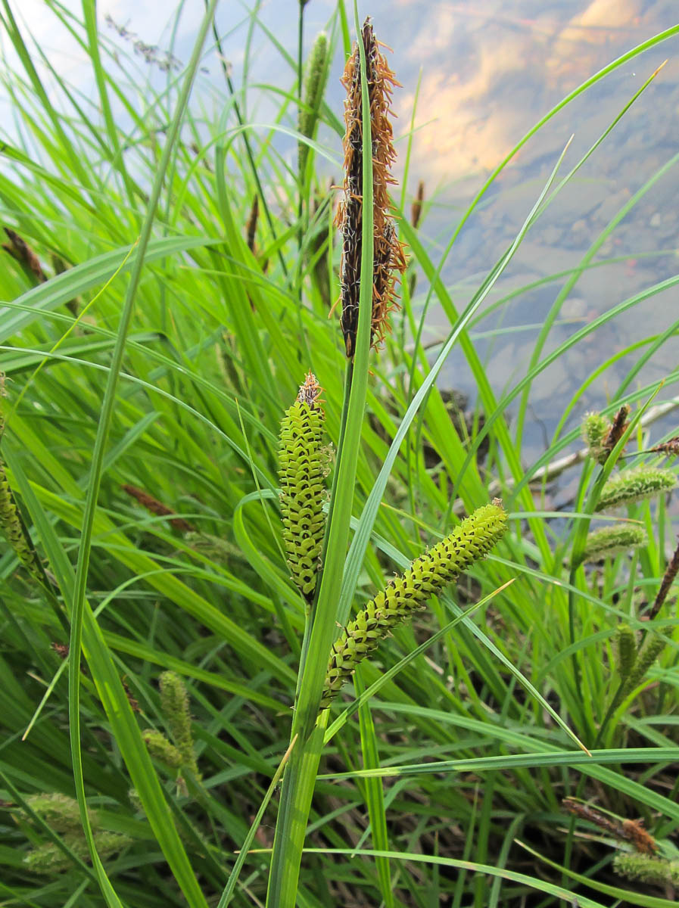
i need the depth for the brown withered spike at column 159, row 508
216 mm.
